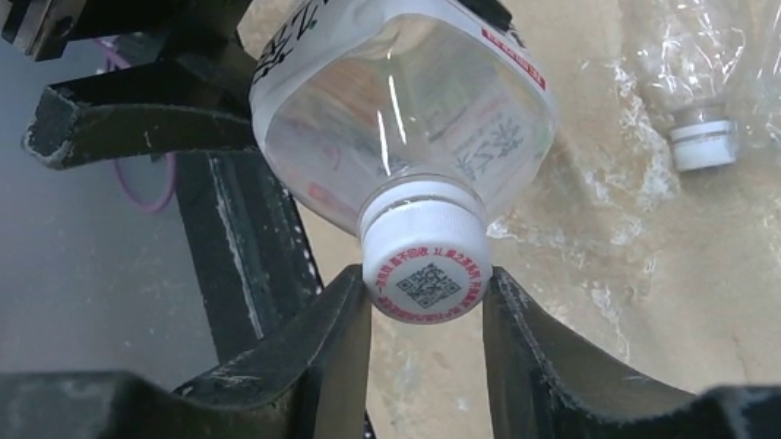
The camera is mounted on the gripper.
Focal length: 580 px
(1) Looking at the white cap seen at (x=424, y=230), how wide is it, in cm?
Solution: Approximately 2.8 cm.
